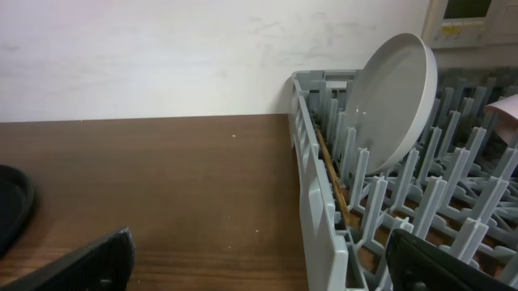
In this image, is the white plate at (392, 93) less than 20 in from the tips of the fingers?
Answer: Yes.
